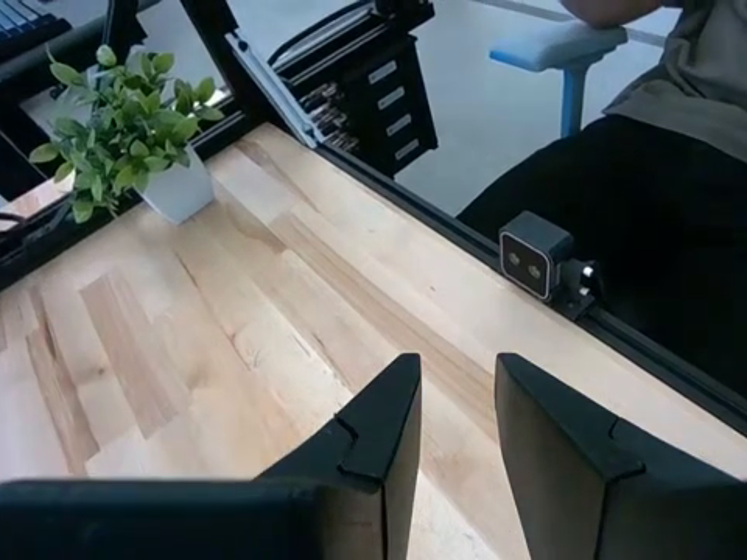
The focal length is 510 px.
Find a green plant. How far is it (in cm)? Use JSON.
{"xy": [117, 148], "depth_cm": 43.5}
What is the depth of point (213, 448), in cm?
34.6
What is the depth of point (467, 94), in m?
1.949
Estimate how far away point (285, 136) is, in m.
0.582
